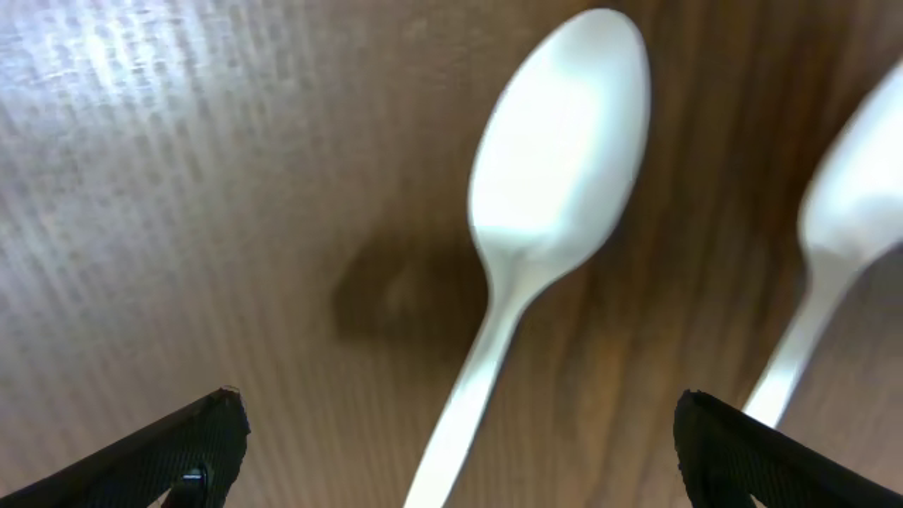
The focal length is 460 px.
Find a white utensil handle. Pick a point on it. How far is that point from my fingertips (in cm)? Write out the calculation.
Where the fingertips would meet: pixel (450, 416), depth ≈ 9.5 cm
White utensil handle: pixel (466, 407), depth ≈ 13.4 cm
Forward = object depth − fingertip depth = 13.4 − 9.5 = 3.9 cm
Right of the fingertips ≈ 0.4 cm
Down from the fingertips ≈ 1.1 cm
Straight-line distance = √(forward² + right² + down²) = √(3.9² + 0.4² + 1.1²) = 4.1 cm
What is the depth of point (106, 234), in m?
0.103
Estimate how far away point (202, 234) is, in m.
0.106
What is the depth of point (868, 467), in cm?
16.9
